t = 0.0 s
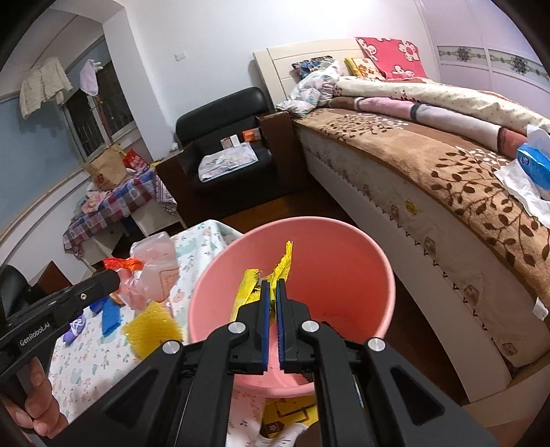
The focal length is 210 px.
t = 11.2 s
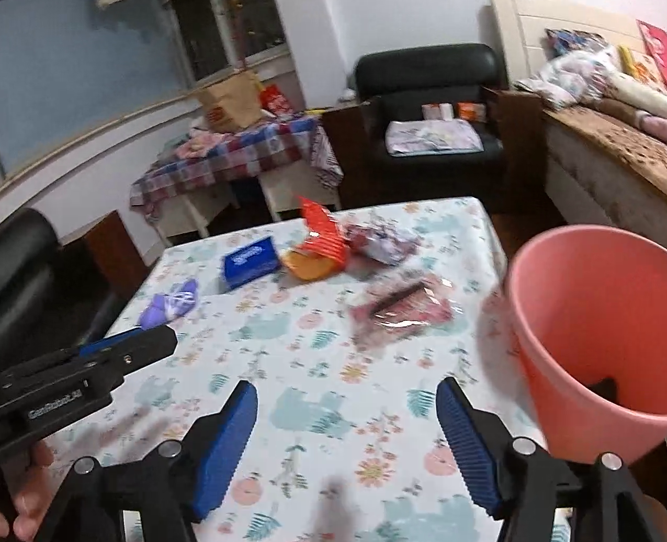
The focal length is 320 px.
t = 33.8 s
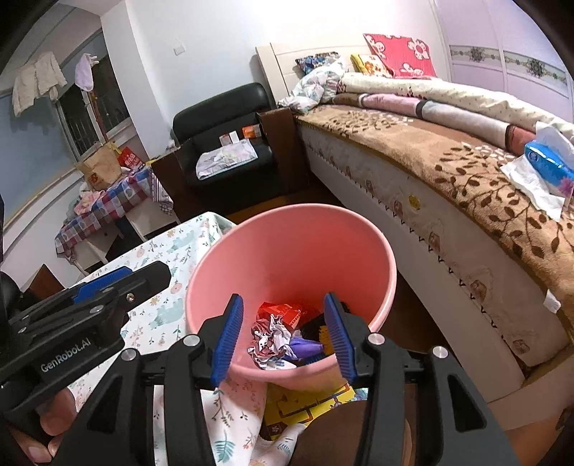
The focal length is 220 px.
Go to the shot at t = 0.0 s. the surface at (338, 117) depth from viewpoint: 85 cm
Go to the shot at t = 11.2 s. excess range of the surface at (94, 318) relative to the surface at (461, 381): 62 cm
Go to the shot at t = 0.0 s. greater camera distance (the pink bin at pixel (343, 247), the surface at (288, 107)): the surface at (288, 107)
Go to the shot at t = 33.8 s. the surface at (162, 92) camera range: 136 cm
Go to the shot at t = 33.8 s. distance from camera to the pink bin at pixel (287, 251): 33 cm
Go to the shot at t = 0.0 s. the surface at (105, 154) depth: 131 cm
